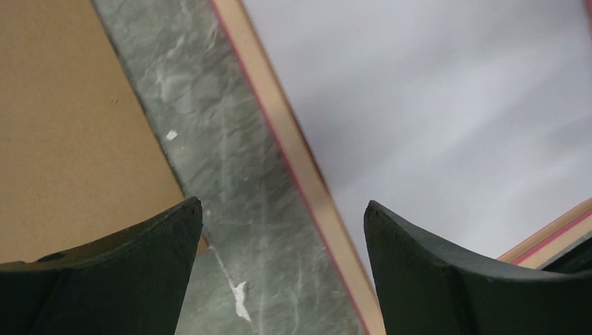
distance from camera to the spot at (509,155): 0.280 m
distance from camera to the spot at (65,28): 0.190 m
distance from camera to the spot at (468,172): 0.270 m
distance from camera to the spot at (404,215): 0.257 m
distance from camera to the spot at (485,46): 0.267 m
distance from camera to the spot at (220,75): 0.217 m
